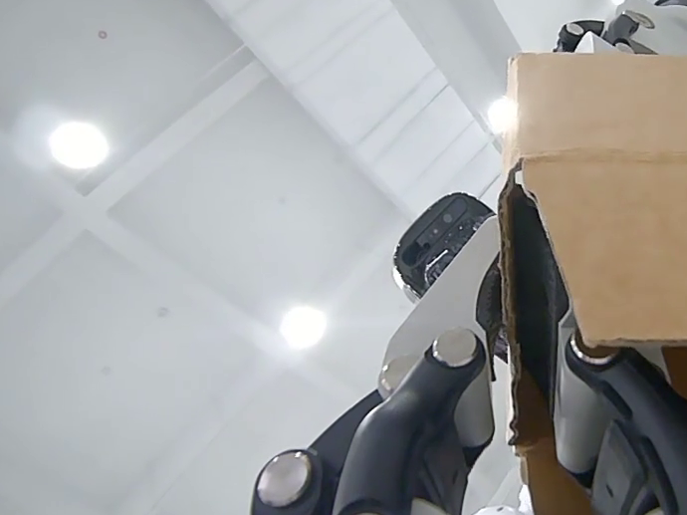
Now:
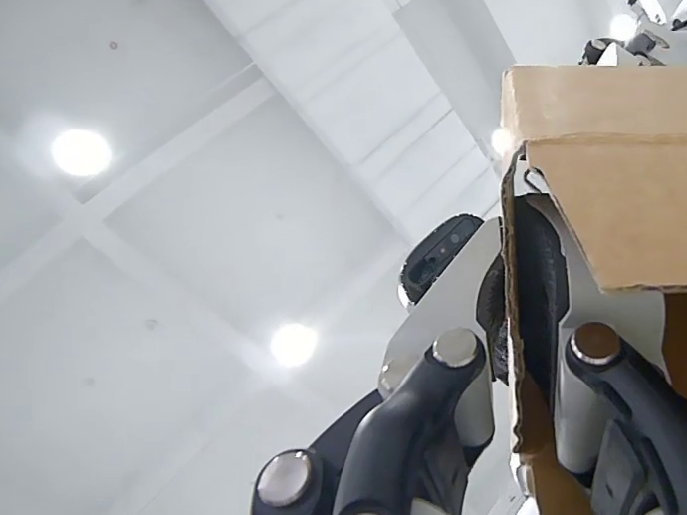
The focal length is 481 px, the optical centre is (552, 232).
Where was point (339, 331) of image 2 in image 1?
[348, 311]
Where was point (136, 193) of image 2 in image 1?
[137, 183]
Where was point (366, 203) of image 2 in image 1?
[367, 184]
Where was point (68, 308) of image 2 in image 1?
[78, 300]
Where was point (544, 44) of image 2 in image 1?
[539, 13]
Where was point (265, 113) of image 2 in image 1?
[259, 96]
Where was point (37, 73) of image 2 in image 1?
[28, 66]
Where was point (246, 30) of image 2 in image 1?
[235, 12]
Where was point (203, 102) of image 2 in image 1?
[197, 88]
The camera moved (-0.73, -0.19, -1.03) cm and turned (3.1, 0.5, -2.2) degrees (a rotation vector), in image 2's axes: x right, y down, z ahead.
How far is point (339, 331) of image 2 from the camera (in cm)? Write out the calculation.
Same point in image 1: (348, 311)
Lens distortion: small
Without the rotation = (348, 311) rotated by (-3.1, -0.5, 2.2) degrees = (338, 330)
Shift in x = 338 - 339 = -1 px, too small to triangulate
Estimated depth: about 343.2 cm
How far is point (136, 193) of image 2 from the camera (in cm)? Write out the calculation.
Same point in image 1: (137, 183)
Lens distortion: too large to triangulate
Estimated depth: about 262.3 cm
